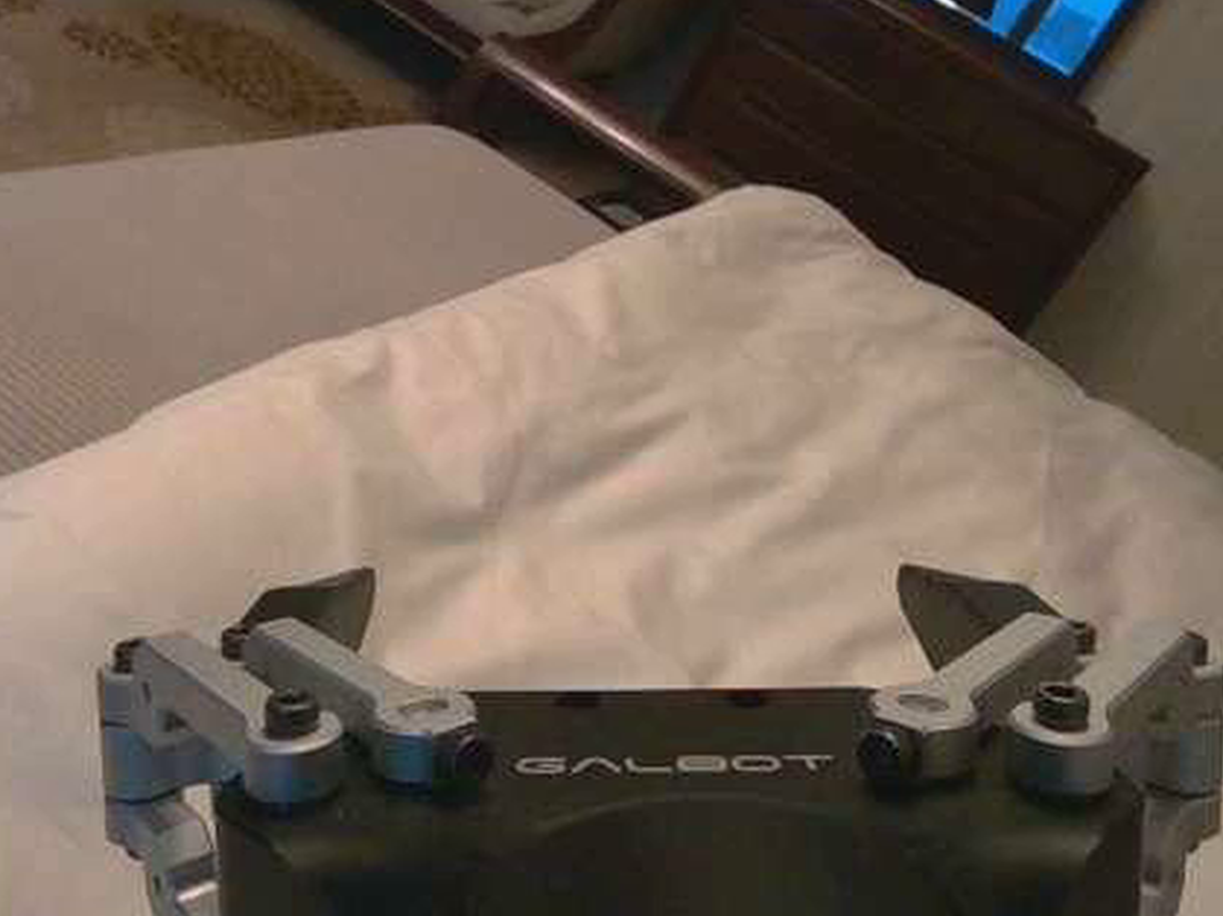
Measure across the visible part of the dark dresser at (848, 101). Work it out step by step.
Actual span: about 109.5 cm
Endpoints: (718, 28), (1089, 237)
Span in pixels = sqrt((1089 - 718)^2 + (237 - 28)^2) = 426 px
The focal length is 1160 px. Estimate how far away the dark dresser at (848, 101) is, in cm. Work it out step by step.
Depth = focal length * actual span / span in pixels = 1160 * 109.5 / 426 = 298.2 cm
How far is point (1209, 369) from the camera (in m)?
3.283
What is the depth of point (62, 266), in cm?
94.7
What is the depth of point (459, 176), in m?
1.597
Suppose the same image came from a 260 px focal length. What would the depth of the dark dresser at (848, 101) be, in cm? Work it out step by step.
Depth = focal length * actual span / span in pixels = 260 * 109.5 / 426 = 66.8 cm
